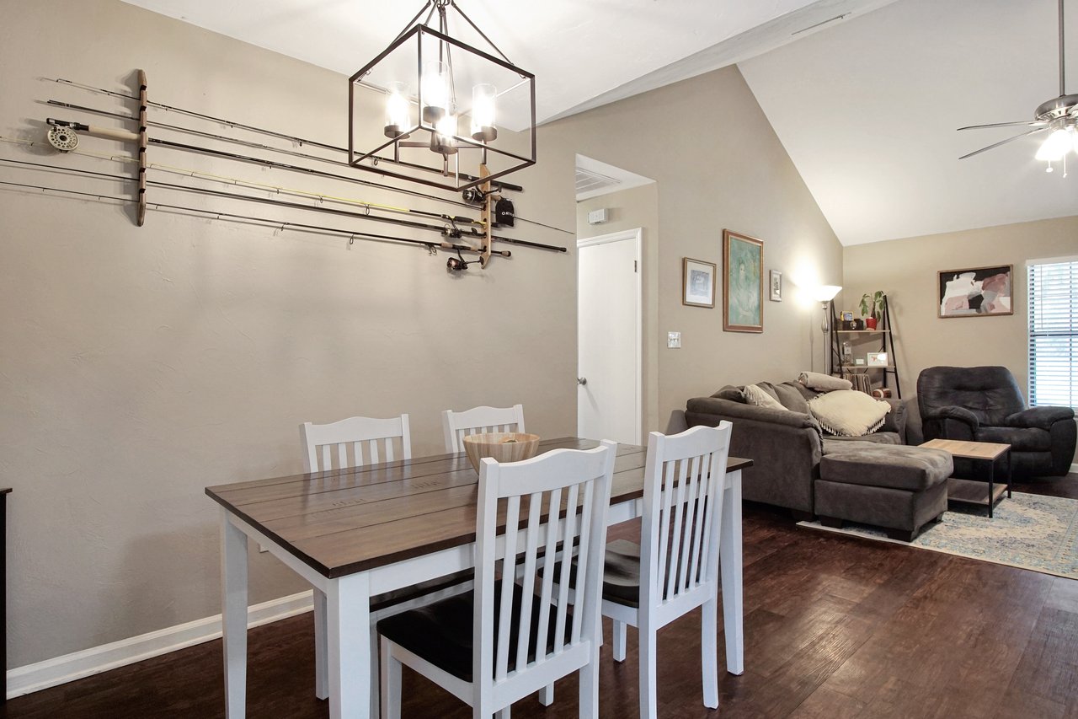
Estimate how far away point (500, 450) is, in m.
1.694
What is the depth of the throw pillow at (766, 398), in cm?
422.3
